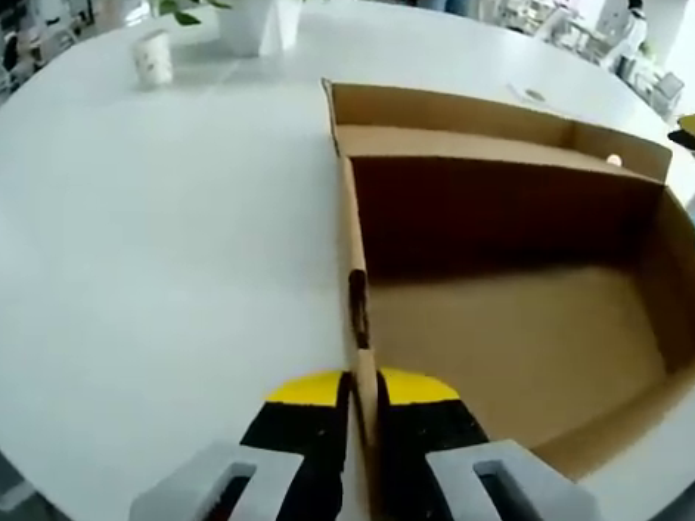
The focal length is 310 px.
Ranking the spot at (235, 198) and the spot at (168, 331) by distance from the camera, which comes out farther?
the spot at (235, 198)

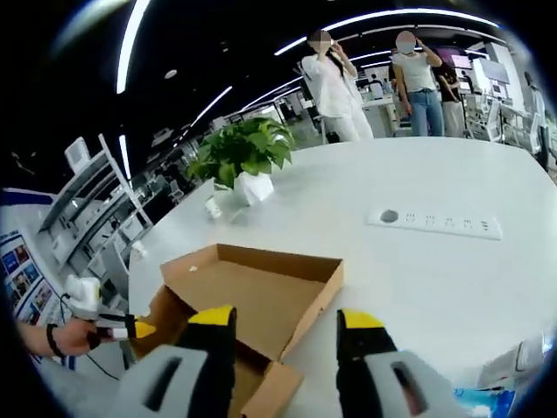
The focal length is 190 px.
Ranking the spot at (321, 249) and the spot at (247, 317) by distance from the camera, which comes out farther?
the spot at (321, 249)

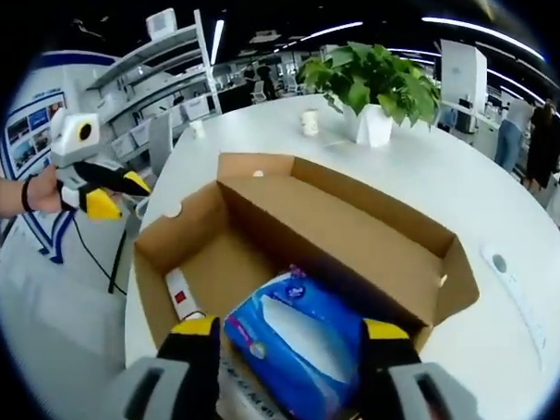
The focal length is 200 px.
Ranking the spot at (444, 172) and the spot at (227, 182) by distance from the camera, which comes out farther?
the spot at (444, 172)

